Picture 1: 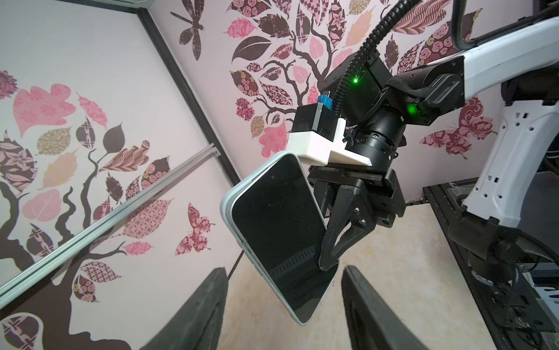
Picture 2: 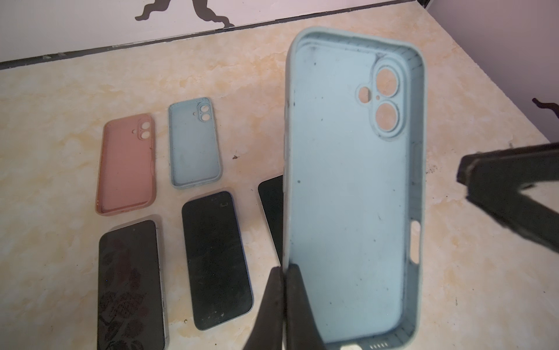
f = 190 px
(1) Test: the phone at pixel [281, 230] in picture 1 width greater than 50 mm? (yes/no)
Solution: Yes
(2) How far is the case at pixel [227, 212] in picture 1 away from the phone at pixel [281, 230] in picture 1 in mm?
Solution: 50 mm
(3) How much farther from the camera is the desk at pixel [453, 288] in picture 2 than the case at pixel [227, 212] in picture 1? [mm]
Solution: 130 mm
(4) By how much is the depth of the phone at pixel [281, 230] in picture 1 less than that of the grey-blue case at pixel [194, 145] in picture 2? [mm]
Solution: 160 mm
